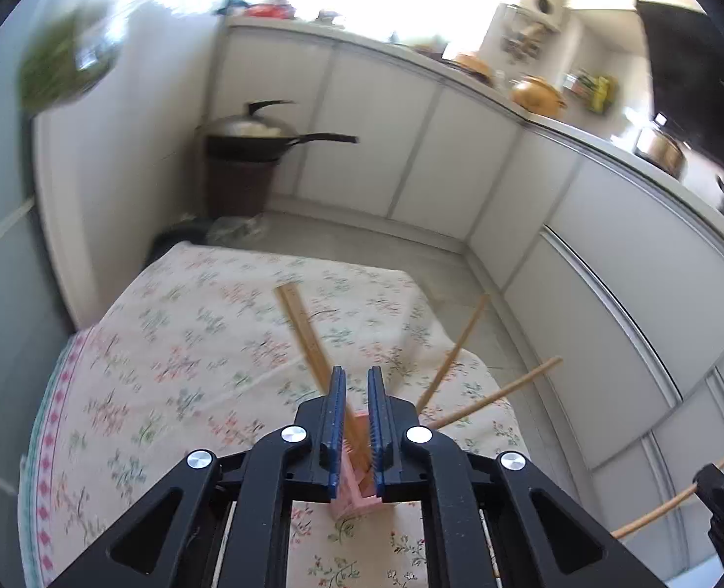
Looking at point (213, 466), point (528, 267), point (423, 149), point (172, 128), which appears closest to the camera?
point (213, 466)

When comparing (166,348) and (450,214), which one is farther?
(450,214)

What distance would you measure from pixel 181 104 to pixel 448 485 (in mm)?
986

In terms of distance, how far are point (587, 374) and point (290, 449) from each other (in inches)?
34.67

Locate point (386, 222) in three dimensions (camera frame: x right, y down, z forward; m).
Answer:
(0.109, -0.316, 1.303)

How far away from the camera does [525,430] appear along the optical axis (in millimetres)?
717

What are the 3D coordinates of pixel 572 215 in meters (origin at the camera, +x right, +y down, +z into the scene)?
(0.672, -0.254, 0.772)

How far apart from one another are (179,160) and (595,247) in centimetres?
128.7

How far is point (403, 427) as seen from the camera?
87 mm

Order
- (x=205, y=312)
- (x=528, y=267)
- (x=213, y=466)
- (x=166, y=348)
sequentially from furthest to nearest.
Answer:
(x=528, y=267), (x=205, y=312), (x=166, y=348), (x=213, y=466)

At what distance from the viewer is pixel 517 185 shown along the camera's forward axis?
1.053 meters

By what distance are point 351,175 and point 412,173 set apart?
0.245 meters

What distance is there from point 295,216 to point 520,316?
97.4cm

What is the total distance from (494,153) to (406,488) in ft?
4.386

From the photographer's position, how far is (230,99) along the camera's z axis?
0.857 meters

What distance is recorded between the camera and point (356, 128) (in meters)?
1.010

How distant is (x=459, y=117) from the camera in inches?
39.17

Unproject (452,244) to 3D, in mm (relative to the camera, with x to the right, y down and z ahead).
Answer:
(434, -241, 1404)

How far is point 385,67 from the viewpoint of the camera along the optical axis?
33.89 inches

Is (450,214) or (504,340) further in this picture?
(450,214)

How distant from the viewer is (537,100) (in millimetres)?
888

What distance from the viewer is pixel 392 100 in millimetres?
947

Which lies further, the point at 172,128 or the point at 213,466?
the point at 172,128
